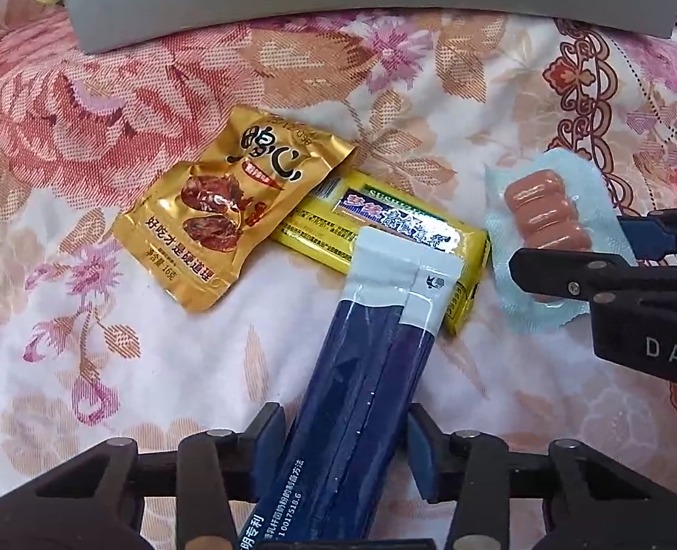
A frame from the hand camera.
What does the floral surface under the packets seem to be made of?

fabric

quick q: the surface at (672, 305) under 48 mm from the cam?

No

Guess how far the surface at (18, 339) is from the lens. In millimeters, please.

169 mm

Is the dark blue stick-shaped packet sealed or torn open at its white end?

sealed

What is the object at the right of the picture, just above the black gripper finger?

a packet of small sausages

Hey, which is nearer the camera, the blue sachets seen at (360, 373) or the surface at (268, 433)?

The surface at (268, 433)

